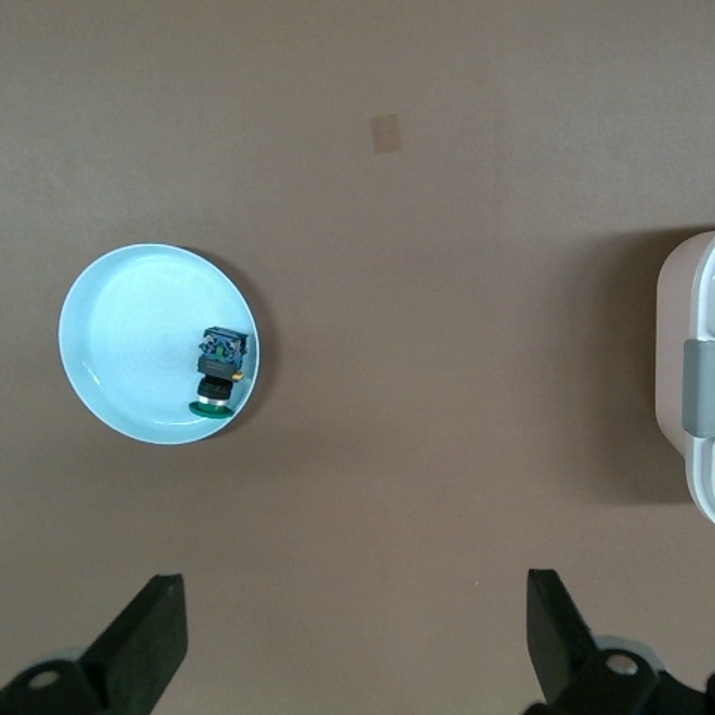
Can you confirm the light blue plate at pixel (x=139, y=312) lies to the right of the end effector? Answer yes or no.
Answer:
no
How far past the fingertips, in the pointing direction, is the light blue plate at pixel (x=139, y=312) in inches?
Answer:
Around 14.8 inches to go.
Which way, up or down in the wrist camera picture, should the jaws move so they point straight at the light blue plate at pixel (x=139, y=312)?
Answer:
It has to go up to point at the light blue plate at pixel (x=139, y=312).
